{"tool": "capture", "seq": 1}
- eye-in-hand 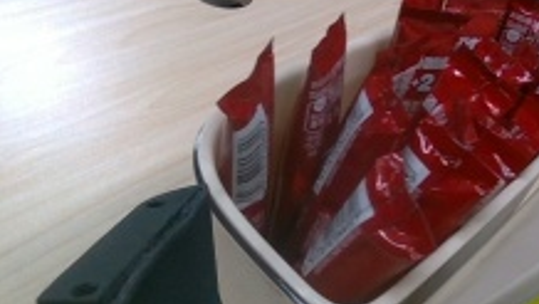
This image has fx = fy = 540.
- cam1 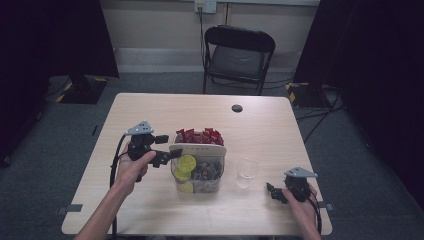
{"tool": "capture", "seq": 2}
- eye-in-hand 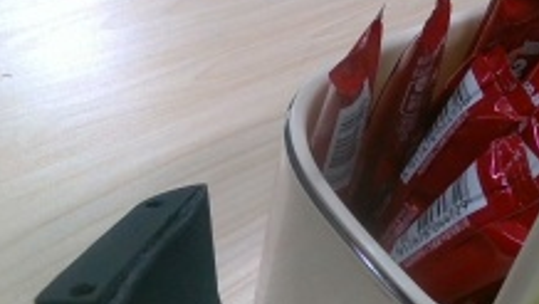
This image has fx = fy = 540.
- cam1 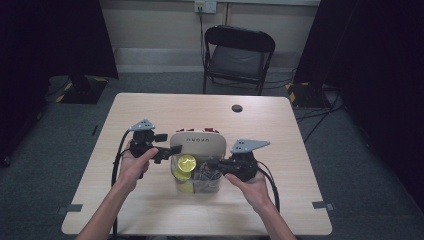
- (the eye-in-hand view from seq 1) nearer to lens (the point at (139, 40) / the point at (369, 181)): point at (369, 181)
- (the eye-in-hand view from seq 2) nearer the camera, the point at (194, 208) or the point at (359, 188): point at (194, 208)
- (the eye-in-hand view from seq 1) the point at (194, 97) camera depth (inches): 14.7
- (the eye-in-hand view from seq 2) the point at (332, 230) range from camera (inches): 4.3
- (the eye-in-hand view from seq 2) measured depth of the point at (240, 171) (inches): 11.6
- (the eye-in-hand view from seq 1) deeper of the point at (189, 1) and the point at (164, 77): point at (189, 1)
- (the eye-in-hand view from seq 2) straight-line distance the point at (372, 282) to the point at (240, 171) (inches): 7.7
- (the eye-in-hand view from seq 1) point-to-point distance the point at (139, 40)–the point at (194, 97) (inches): 2.8
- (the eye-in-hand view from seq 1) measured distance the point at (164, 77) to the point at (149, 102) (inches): 1.2
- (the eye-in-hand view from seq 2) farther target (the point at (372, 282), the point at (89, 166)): point at (89, 166)
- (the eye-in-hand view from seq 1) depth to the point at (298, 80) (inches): 6.4
